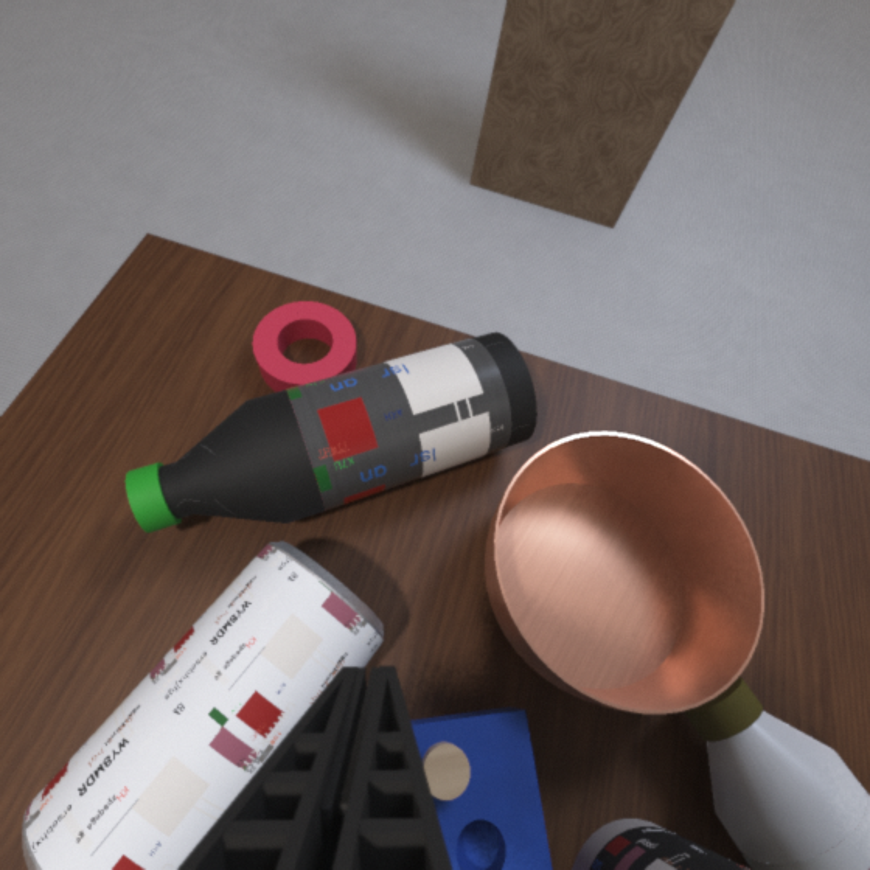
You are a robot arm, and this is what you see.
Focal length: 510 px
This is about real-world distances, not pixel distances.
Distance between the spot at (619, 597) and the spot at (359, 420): 16.4 centimeters
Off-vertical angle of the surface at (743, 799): 21°
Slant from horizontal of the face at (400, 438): 40°
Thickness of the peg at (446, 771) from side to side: 1.8 centimeters
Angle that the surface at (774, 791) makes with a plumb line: 46°
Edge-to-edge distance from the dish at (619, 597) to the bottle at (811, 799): 0.7 centimeters
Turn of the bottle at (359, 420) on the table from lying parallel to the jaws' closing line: 22°
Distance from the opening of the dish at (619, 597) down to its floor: 4.9 centimeters
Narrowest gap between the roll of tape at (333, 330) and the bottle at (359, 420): 1.4 centimeters
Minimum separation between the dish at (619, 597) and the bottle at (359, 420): 1.6 centimeters
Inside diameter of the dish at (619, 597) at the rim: 12.0 centimeters
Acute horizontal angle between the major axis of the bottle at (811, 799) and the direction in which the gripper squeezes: 60°
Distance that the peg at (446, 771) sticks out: 0.9 centimeters
